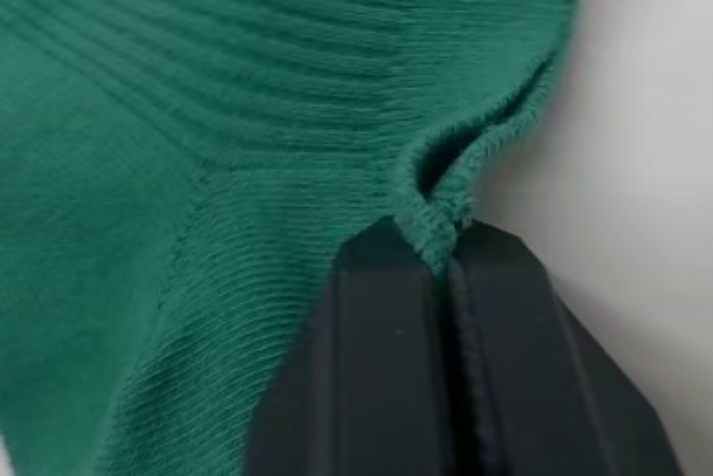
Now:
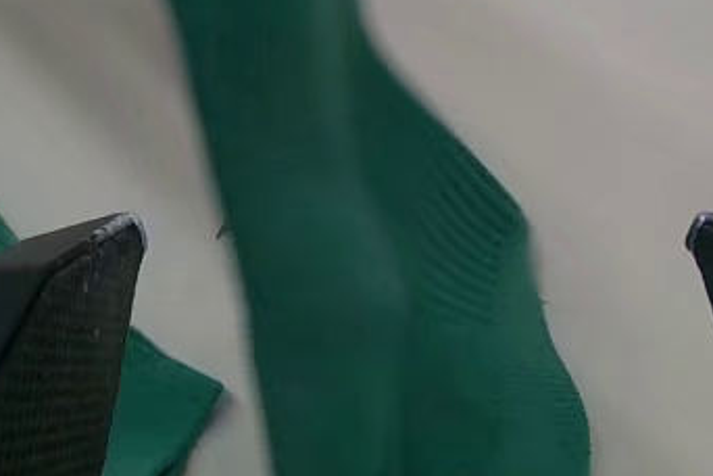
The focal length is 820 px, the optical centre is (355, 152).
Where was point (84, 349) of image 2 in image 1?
on the gripper
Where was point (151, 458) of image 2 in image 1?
[523, 53]
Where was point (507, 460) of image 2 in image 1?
out of view
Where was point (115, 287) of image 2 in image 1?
on the gripper
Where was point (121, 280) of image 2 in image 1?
on the gripper
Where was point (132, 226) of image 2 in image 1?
on the gripper
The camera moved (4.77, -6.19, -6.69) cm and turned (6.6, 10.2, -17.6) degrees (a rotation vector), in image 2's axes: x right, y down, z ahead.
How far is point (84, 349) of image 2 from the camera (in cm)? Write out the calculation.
In image 1: it moves with the camera, so can't triangulate
Depth ≈ 8.2 cm
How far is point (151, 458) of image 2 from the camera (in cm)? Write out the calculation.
In image 1: (523, 53)
Lens distortion: small
Corrected for the turn = (523, 53) rotated by (-6.6, -10.2, 17.6) degrees = (384, 180)
Disparity in y = 180 - 458 = -278 px
Pixels from centre = 180 - 152 = 28 px
Depth = (focal length · move down - pixels from centre · move ahead) / disparity = (820 · (-6.19) - 28 · (-6.69)) / (-278) = (-5075.8 - (-187.32)) / (-278) = -4888.48 / (-278) = 17.6 cm
